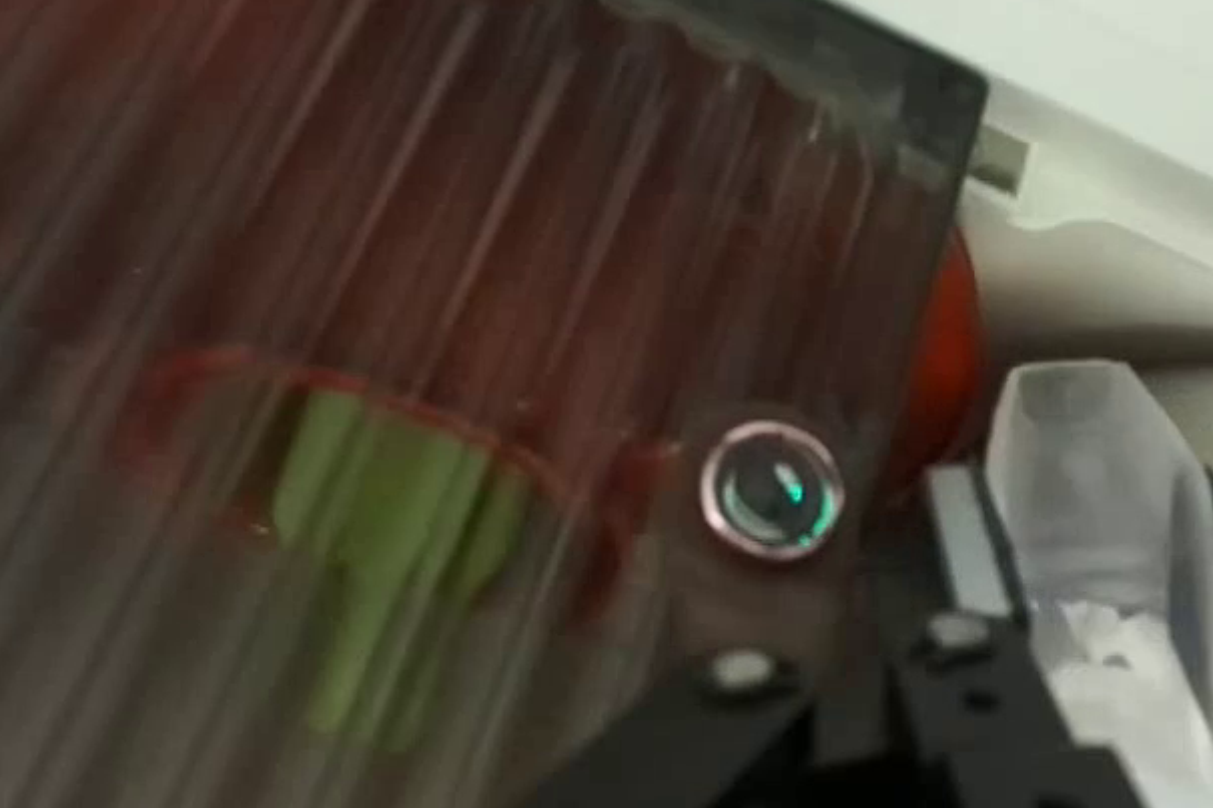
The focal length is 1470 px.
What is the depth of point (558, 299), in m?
0.162
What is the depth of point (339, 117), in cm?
16.1
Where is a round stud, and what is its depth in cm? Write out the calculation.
Location: (770, 492)
Edge pixels: (703, 463), (839, 518)
Size in pixels = √((839 - 703)² + (518 - 463)²) = 147 px
Actual size ≈ 1.5 cm
Depth = focal length · actual size / size in pixels = 1470 · 1.5 / 147 = 15.0 cm
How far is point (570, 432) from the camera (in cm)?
15.7
